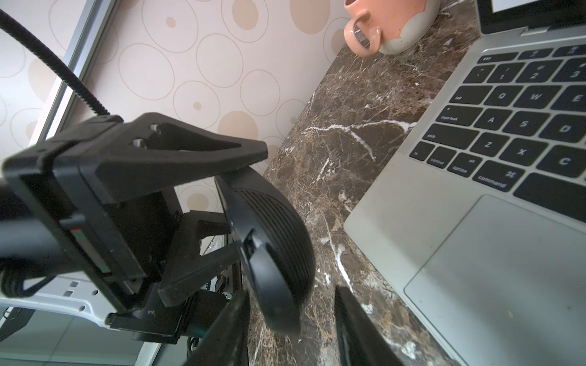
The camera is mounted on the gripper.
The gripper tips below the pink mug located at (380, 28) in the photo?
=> Yes.
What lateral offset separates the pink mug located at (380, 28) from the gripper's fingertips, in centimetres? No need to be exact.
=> 11 cm right.
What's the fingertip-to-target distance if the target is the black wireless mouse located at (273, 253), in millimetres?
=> ~29 mm.
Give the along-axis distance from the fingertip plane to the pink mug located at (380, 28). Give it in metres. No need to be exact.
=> ~0.25 m.
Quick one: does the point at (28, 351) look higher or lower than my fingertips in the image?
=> Lower.
